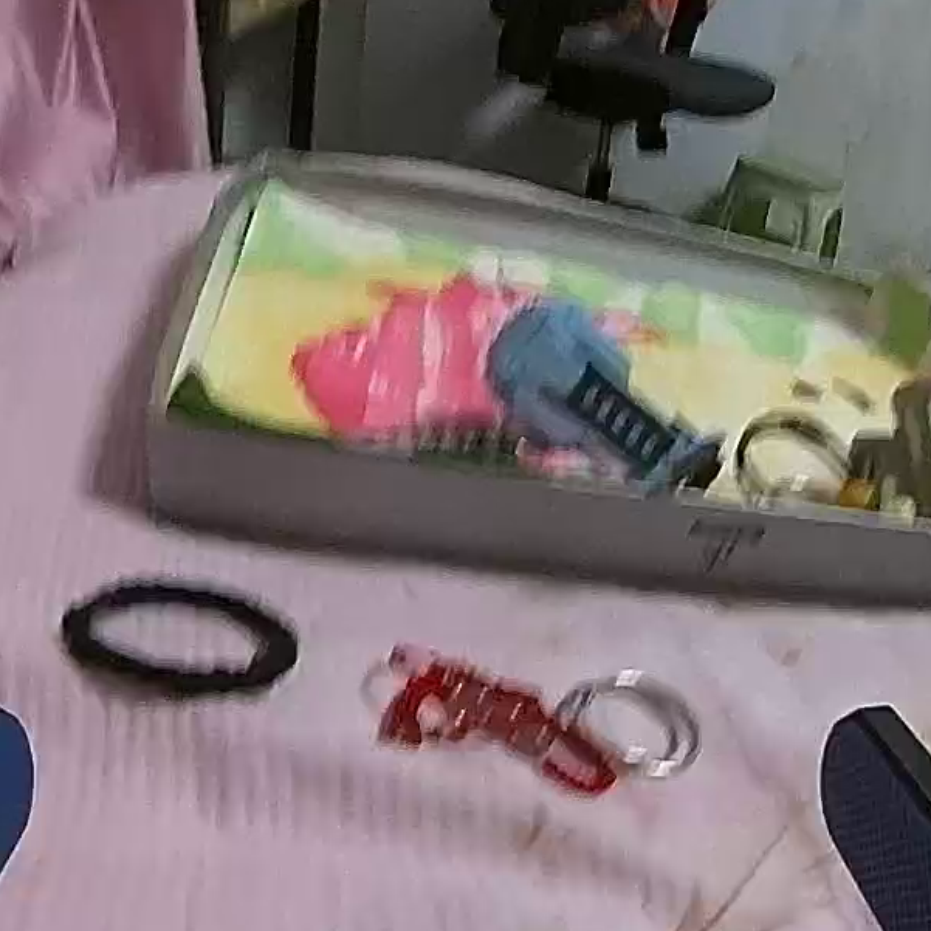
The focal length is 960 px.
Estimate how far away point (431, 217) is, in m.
0.46
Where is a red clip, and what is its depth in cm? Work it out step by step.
Location: (446, 702)
Opposite edges: (395, 694), (609, 752)
Apparent span = √((609 - 395)² + (752 - 694)²) = 222 px
Actual span ≈ 4.9 cm
Depth = focal length · actual span / apparent span = 960 · 4.9 / 222 = 21.2 cm
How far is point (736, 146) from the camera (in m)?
2.04
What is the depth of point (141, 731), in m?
0.17
